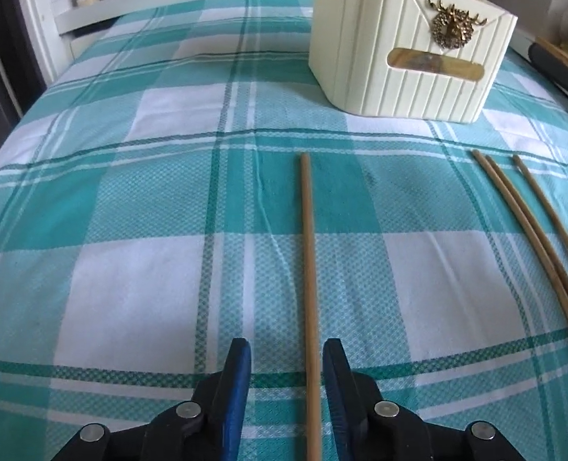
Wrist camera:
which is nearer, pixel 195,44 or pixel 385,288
pixel 385,288
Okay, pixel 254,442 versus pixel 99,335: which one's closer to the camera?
pixel 254,442
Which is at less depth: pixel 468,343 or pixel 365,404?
pixel 365,404
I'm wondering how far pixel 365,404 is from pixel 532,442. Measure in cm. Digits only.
12
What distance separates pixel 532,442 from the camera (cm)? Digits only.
10
